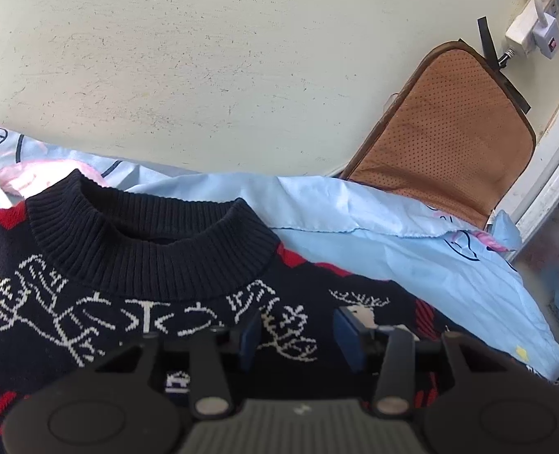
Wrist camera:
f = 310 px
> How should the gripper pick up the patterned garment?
Pinch a fold and lift gently.
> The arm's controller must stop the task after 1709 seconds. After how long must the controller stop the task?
It must stop the task after 1709 seconds.
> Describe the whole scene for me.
A dark garment with a ribbed collar, white pattern and red areas is spread over light blue fabric with pink and dark printed details. Behind it are a plain cream wall and a brown, mesh-like panel with a rounded edge. Black gripper parts reach in from the bottom of the view.
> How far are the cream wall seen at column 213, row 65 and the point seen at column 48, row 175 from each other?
6.7 in
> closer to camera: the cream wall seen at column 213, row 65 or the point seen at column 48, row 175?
The point seen at column 48, row 175
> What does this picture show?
A dark knitted garment with a white pattern and red patches lies on light blue printed fabric, with black gripper fingers in front of it.
